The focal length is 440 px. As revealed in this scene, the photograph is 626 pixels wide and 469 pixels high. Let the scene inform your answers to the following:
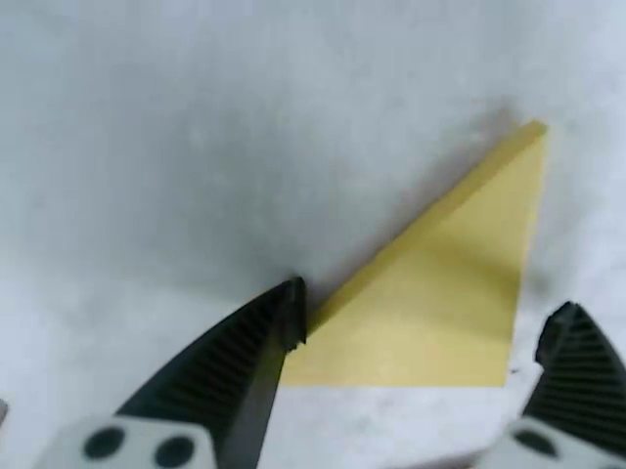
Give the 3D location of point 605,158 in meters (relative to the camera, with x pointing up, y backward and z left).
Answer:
(0.017, -0.109, -0.073)

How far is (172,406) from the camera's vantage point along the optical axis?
0.08 m

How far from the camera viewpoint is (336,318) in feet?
0.41

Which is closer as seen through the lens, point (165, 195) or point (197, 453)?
point (197, 453)

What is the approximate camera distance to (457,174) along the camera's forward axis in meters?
0.11

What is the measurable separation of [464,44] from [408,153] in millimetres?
27

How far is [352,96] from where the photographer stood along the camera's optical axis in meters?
0.10

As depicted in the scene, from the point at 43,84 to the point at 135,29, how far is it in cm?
2.7

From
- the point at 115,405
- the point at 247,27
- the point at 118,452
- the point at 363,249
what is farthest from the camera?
the point at 115,405

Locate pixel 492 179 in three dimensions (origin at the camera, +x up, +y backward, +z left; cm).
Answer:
(1.2, -10.8, -4.5)

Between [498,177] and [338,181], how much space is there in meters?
0.04

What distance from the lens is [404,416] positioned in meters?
0.15

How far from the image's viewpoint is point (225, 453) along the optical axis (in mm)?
76

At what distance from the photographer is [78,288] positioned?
128mm

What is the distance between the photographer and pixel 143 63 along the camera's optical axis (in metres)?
0.10

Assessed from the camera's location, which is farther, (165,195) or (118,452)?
(165,195)

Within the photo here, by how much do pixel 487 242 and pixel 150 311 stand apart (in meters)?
0.10
